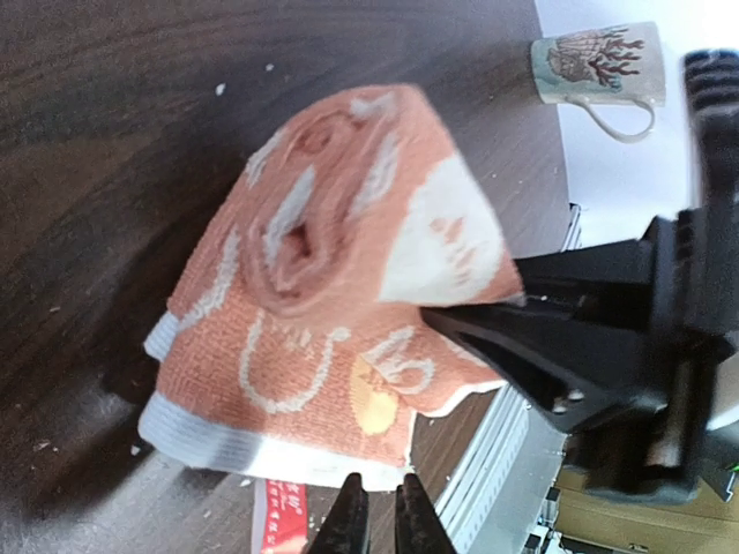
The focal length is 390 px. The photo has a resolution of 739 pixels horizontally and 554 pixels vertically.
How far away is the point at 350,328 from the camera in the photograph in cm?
13.1

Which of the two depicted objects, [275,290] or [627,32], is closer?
[275,290]

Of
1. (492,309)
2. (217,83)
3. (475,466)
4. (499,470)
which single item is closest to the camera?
(217,83)

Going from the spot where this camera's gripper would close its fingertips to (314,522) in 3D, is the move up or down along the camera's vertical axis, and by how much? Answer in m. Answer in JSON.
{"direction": "down", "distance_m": 0.052}

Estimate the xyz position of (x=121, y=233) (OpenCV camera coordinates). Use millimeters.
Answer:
(-66, -14, 85)

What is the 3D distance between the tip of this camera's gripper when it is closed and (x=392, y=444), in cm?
6.5

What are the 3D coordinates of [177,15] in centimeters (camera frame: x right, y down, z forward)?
(-5.9, -8.0, 8.4)

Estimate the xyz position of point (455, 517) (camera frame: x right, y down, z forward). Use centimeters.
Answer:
(6.3, 18.8, 27.8)

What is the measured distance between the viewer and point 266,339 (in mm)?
104

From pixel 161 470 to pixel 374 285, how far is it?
3.38 inches

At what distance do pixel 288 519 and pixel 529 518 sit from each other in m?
0.654

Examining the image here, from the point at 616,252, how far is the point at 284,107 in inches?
4.82

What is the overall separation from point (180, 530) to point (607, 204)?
2.087 ft

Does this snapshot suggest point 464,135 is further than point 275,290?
Yes

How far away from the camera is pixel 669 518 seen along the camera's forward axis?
1732 mm

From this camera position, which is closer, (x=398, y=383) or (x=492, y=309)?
(x=492, y=309)

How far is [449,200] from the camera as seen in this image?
88mm

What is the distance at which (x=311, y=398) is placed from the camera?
122 mm

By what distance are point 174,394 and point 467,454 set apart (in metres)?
0.254

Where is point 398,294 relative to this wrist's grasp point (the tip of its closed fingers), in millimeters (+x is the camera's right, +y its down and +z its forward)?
(4, -51, 8)

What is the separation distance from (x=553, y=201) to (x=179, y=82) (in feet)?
1.383

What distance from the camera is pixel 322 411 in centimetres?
12.6

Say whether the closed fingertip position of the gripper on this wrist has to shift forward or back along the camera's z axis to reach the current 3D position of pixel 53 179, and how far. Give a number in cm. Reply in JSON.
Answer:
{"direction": "back", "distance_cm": 2.5}

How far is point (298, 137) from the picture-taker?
3.71 inches

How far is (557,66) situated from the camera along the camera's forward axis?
1.049 feet

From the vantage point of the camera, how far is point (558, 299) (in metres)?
0.125

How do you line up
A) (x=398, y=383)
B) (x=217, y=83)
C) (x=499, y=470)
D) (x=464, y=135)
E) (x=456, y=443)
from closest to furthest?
(x=217, y=83)
(x=398, y=383)
(x=464, y=135)
(x=456, y=443)
(x=499, y=470)
